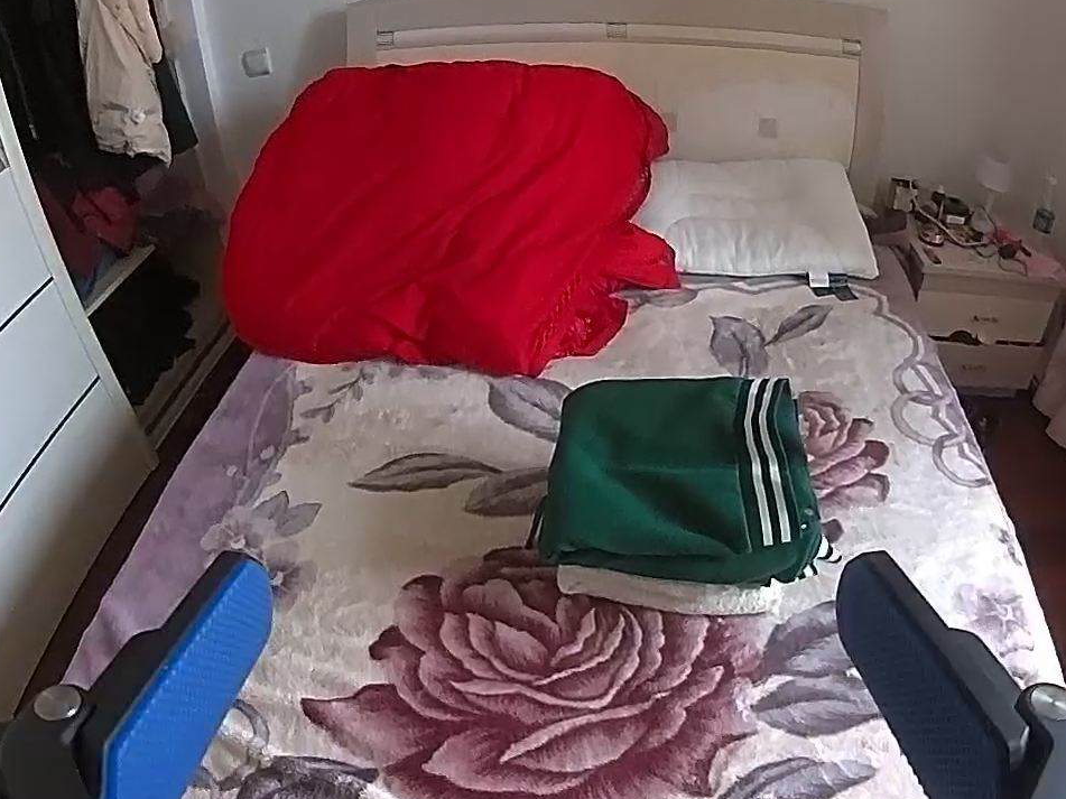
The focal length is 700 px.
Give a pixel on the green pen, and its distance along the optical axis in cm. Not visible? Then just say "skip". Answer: skip
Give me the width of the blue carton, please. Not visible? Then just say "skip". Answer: skip
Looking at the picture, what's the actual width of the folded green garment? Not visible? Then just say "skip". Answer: Roughly 25.8 centimeters
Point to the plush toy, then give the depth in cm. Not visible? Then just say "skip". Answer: skip
